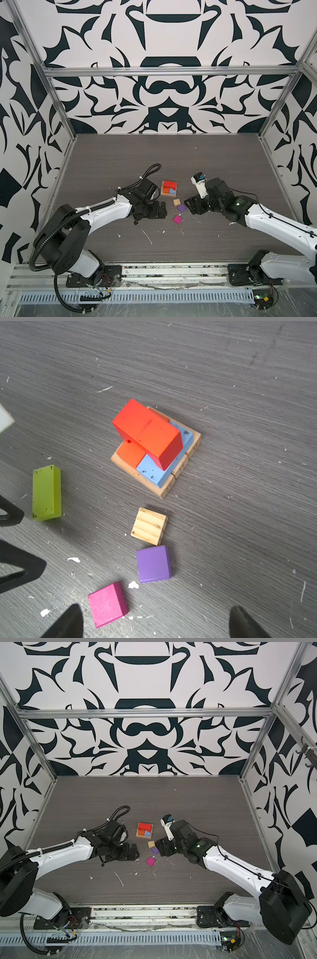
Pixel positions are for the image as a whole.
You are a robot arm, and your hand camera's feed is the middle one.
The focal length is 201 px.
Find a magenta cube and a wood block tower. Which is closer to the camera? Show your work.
Magenta cube: pixel (108, 604), depth ≈ 19.2 cm
Wood block tower: pixel (154, 444), depth ≈ 17.0 cm
Comparison: 17.0 < 19.2
Closer to the camera: wood block tower
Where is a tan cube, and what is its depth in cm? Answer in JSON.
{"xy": [149, 525], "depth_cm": 20.3}
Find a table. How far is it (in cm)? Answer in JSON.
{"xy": [316, 413], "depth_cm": 20.5}
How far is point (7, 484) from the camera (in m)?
0.278
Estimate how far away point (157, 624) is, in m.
0.192
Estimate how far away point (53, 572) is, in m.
0.230
